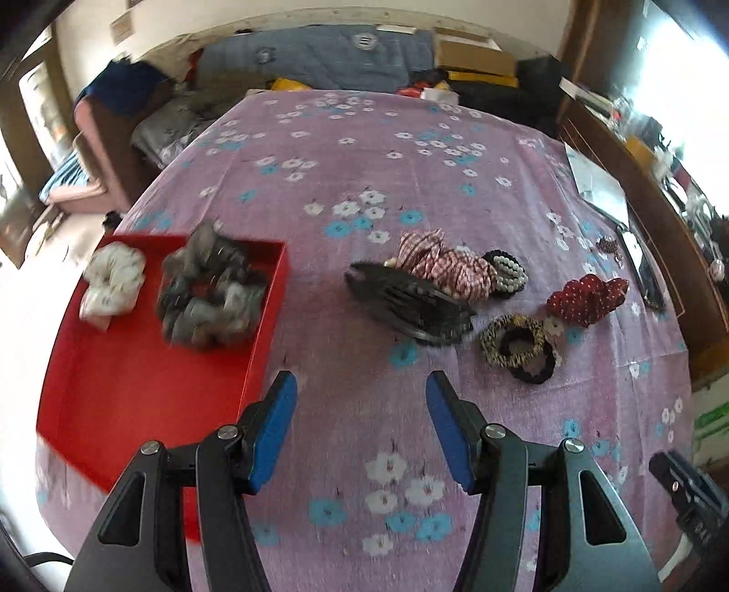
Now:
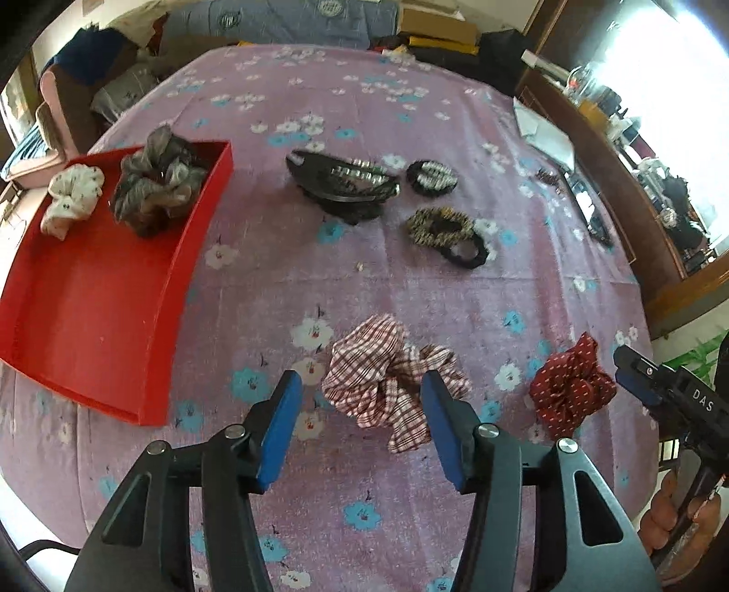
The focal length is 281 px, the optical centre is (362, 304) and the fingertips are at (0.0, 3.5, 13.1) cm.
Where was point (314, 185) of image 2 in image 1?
[383, 307]
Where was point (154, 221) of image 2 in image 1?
[209, 343]
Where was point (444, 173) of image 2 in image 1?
[517, 271]
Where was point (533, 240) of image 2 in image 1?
[595, 331]
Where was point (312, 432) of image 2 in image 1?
[382, 549]
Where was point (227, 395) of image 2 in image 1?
[304, 521]
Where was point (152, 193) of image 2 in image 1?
[205, 323]
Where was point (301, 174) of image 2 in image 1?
[366, 292]
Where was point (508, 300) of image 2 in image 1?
[568, 408]
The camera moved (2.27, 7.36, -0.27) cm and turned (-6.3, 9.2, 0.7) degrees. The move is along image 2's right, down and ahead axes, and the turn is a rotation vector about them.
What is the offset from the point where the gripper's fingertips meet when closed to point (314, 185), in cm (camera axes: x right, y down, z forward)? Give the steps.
Same point in image 1: (383, 307)
Lens distortion: too large to triangulate
Depth ≈ 21.0 cm
Right of the camera ≈ -3.9 cm
Down from the camera ≈ -9.6 cm
Offset = (right, down, depth) − fingertips = (-3.9, -9.6, 21.0) − (0.0, 3.5, 13.1) = (-3.9, -13.1, 7.9) cm
Between the fingers? no
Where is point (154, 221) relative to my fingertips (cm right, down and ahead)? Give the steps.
Same point in image 1: (209, 343)
Lens distortion: too large to triangulate
Depth ≈ 16.2 cm
Right of the camera ≈ -15.8 cm
Down from the camera ≈ -6.3 cm
Offset = (right, down, depth) − fingertips = (-15.8, -6.3, 16.2) − (0.0, 3.5, 13.1) = (-15.8, -9.8, 3.1) cm
Between the fingers? no
